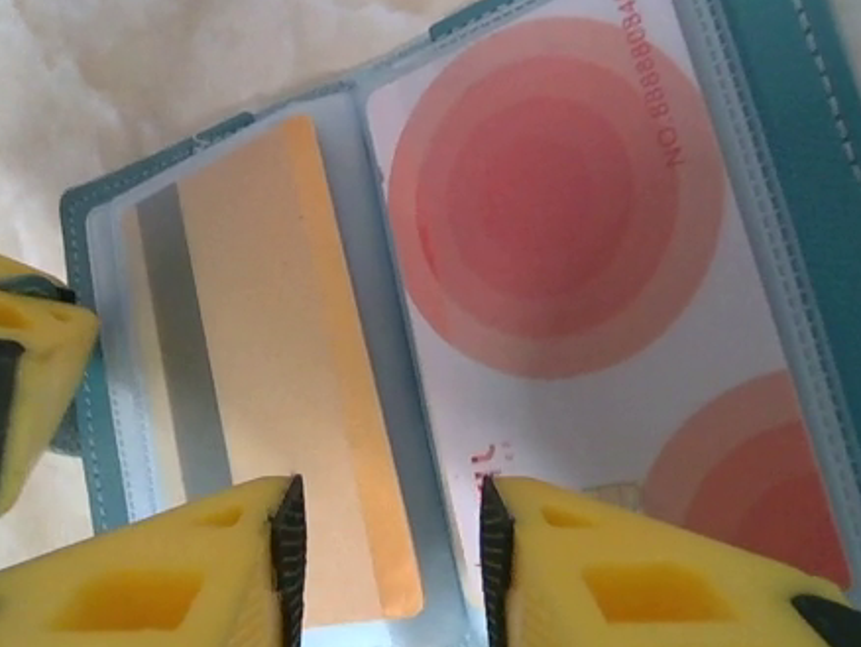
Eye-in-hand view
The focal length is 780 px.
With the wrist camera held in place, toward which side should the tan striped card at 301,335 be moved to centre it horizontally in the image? Right
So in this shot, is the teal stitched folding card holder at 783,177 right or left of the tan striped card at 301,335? Right
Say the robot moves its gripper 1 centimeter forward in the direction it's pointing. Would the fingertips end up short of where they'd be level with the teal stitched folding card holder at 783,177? Yes
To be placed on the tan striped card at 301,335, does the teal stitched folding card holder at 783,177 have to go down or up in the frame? Down
